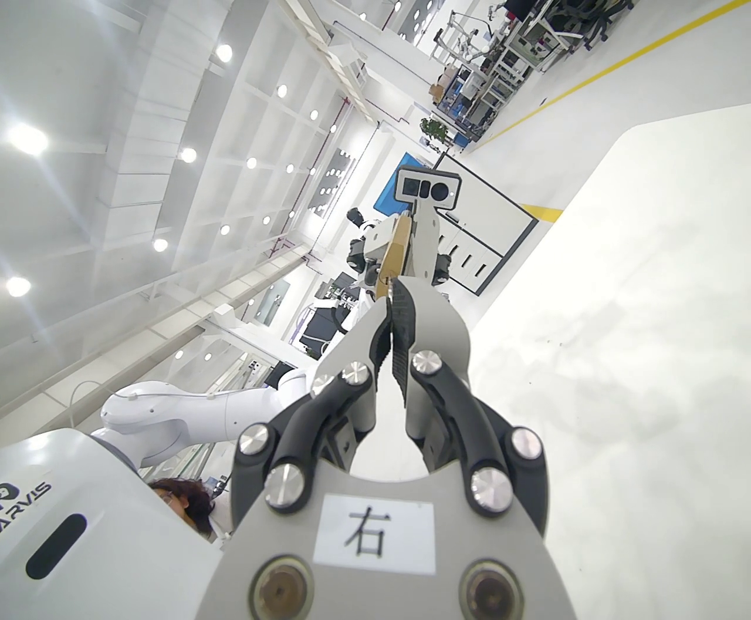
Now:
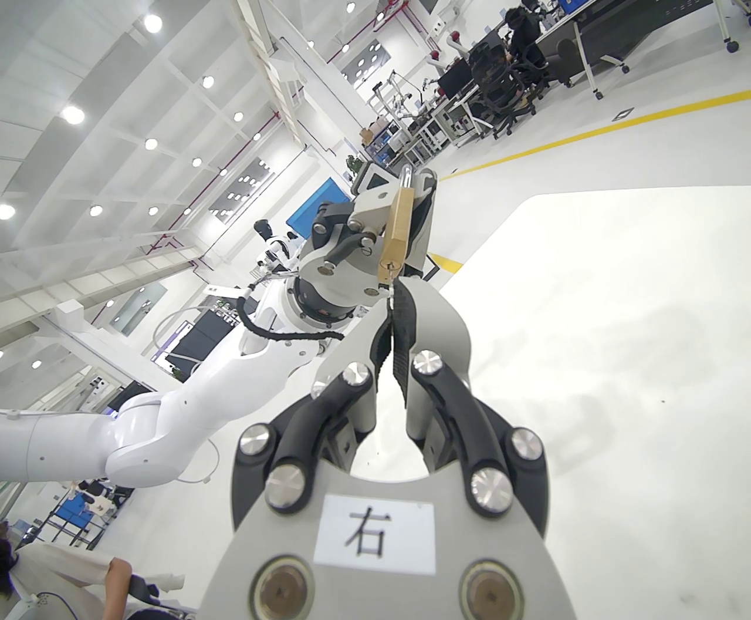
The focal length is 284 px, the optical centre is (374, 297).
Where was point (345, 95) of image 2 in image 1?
[407, 57]
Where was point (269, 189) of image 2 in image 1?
[353, 176]
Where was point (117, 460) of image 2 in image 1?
hidden
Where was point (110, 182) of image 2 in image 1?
[228, 205]
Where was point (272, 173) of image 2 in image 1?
[353, 159]
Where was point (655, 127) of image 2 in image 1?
out of view
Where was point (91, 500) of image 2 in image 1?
hidden
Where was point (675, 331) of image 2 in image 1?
out of view
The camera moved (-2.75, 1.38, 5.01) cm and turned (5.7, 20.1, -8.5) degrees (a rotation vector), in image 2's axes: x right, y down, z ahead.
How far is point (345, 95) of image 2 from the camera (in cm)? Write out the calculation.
Match in image 1: (407, 57)
Lens distortion: too large to triangulate
Depth ≈ 483.6 cm
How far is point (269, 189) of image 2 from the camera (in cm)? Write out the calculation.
Match in image 1: (353, 176)
Lens distortion: small
Corrected for the turn = (353, 176) rotated by (-5.7, -20.1, 8.5) degrees = (267, 191)
Disparity in x = 267 - 269 = -2 px, too small to triangulate
Depth ≈ 595.7 cm
